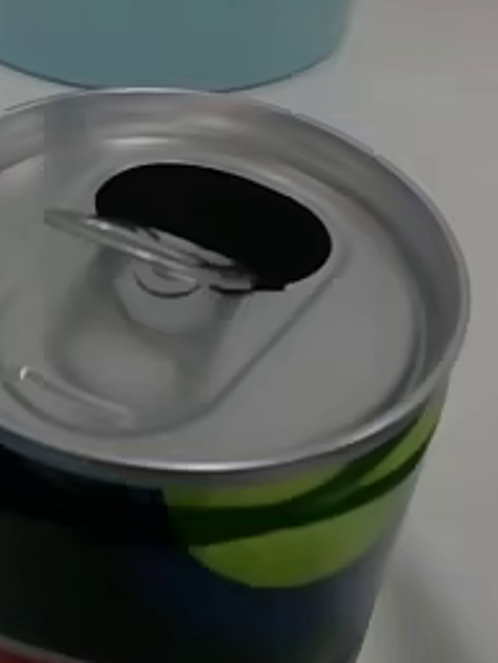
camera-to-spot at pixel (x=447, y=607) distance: 18.5 cm
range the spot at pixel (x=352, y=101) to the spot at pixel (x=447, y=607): 17.5 cm
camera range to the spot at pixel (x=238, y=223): 9.8 cm
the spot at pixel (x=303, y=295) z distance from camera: 9.0 cm
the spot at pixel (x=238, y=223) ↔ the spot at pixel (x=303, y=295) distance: 1.2 cm
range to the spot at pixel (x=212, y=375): 8.1 cm
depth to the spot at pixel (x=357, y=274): 9.3 cm
